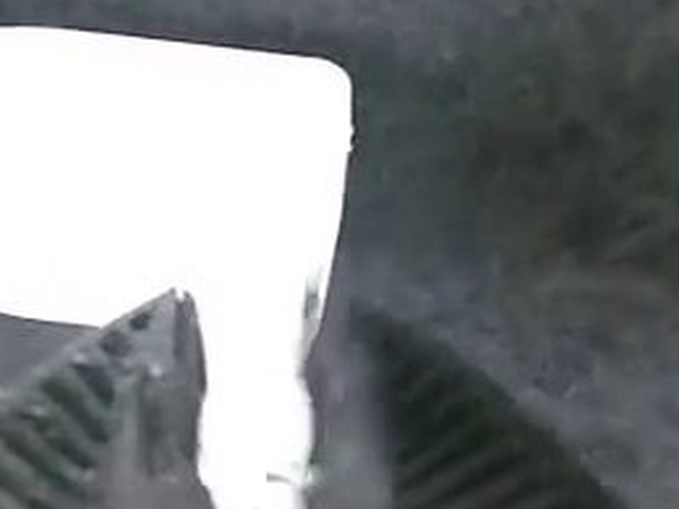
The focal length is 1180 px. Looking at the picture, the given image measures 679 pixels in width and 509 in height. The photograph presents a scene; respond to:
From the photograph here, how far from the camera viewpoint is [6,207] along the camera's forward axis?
0.129 m

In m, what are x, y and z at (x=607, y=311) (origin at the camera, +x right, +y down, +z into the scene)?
(0.033, 0.007, 0.150)

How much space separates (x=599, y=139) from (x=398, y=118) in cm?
2.3

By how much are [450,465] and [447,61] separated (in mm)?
46

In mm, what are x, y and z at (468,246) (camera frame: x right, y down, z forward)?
(16, -1, 145)

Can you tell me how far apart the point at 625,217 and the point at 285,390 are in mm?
47

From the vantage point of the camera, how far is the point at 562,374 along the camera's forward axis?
0.518 ft

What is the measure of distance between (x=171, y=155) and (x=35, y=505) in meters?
0.040

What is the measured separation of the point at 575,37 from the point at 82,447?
66 millimetres

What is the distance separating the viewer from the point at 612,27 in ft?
0.411

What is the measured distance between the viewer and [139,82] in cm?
12.5

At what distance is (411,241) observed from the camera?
14.5 cm

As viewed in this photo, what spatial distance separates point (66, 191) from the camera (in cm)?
12.6

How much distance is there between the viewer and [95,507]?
0.099 m

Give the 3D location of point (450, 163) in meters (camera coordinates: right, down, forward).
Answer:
(0.013, -0.011, 0.138)

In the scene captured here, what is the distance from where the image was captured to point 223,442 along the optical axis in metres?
0.120

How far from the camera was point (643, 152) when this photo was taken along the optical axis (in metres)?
0.135
